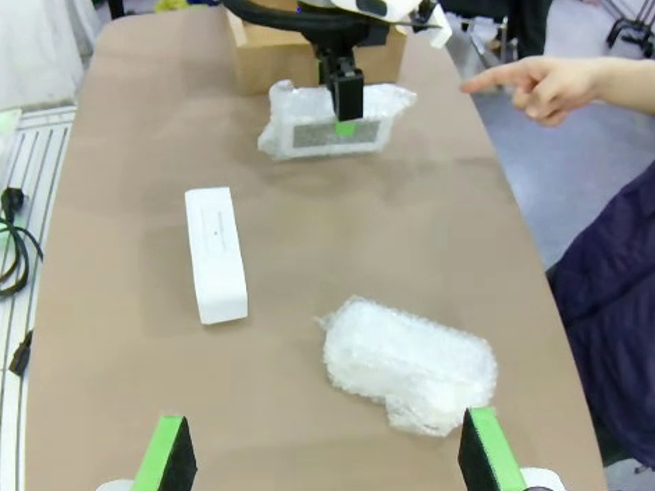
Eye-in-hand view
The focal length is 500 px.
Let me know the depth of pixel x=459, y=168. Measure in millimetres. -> 665 mm
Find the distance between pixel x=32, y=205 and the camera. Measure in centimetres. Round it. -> 73 cm
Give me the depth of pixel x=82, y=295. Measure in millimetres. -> 513 mm
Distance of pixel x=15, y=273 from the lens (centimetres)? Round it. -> 66 cm
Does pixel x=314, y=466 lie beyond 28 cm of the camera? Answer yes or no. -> yes
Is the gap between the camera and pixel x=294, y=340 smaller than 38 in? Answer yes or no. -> yes
